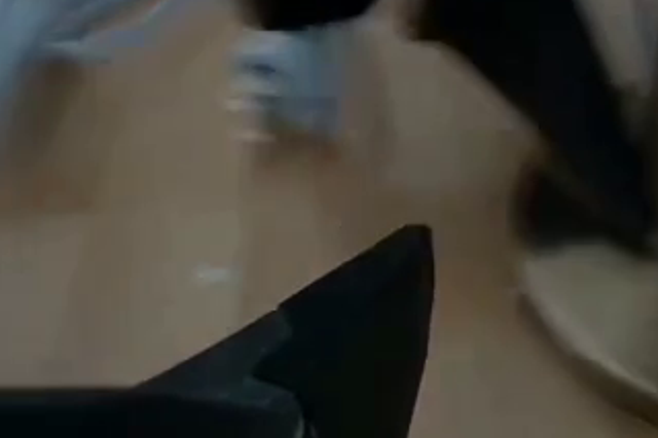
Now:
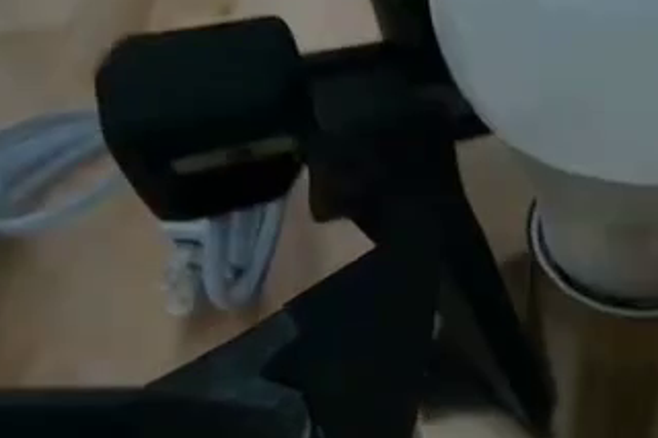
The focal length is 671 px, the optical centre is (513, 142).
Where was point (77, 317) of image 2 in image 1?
[143, 146]
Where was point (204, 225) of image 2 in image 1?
[287, 46]
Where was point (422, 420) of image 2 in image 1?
[514, 252]
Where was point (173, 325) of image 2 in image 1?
[247, 152]
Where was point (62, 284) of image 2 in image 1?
[124, 114]
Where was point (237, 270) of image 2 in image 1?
[314, 98]
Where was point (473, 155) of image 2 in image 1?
hidden
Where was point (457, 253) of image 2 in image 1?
[577, 62]
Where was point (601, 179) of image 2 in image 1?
moved
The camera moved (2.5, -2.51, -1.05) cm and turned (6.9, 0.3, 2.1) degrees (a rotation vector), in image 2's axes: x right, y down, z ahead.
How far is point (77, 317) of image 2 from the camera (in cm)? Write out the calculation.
In image 1: (143, 146)
Lens distortion: small
Corrected for the turn = (143, 146) rotated by (-6.9, -0.3, -2.1) degrees = (137, 241)
Shift in y = 241 - 317 = -76 px
Pixels from centre = 241 - 142 = 99 px
Depth = (focal length * move down - pixels from centre * move ahead) / shift = (671 * (-2.51) - 99 * (-1.05)) / (-76) = (-1684.21 - (-103.95)) / (-76) = -1580.26 / (-76) = 20.8 cm
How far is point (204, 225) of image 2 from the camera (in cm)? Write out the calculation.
In image 1: (287, 46)
Lens distortion: small
Corrected for the turn = (287, 46) rotated by (-6.9, -0.3, -2.1) degrees = (283, 136)
Shift in y = 136 - 225 = -89 px
Pixels from centre = 136 - 142 = -6 px
Depth = (focal length * move down - pixels from centre * move ahead) / shift = (671 * (-2.51) - (-6) * (-1.05)) / (-89) = (-1684.21 - 6.3) / (-89) = -1690.51 / (-89) = 19.0 cm
